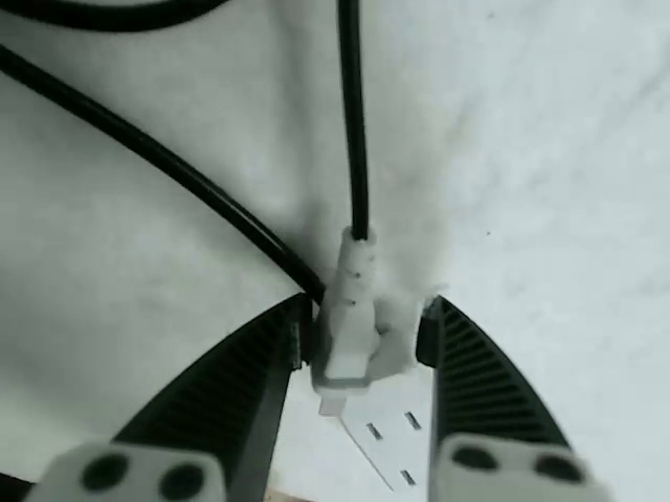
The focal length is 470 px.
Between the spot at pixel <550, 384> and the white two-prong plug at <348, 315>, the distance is eight centimetres.
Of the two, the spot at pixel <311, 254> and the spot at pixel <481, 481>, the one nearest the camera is the spot at pixel <481, 481>.
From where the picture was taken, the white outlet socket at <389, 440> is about fourteen centimetres away.
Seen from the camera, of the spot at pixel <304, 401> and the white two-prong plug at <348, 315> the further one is the spot at pixel <304, 401>.
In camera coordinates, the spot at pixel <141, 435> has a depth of eight centimetres.
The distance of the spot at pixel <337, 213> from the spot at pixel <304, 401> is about eight centimetres.
